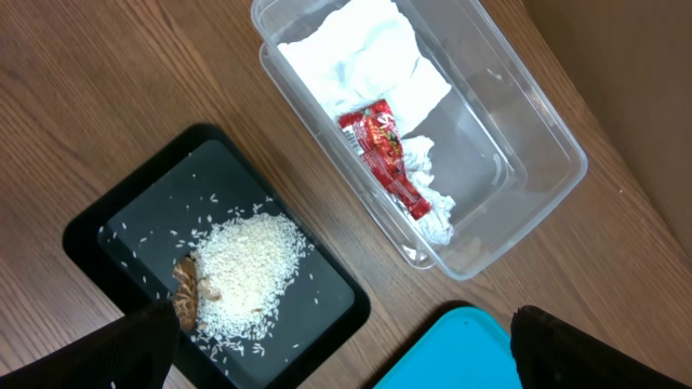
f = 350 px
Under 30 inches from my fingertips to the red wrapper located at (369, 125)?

Yes

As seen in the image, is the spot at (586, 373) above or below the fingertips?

Below

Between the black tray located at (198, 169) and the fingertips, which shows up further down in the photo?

The fingertips

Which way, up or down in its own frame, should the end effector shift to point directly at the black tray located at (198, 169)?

Down

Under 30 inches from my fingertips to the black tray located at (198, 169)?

Yes

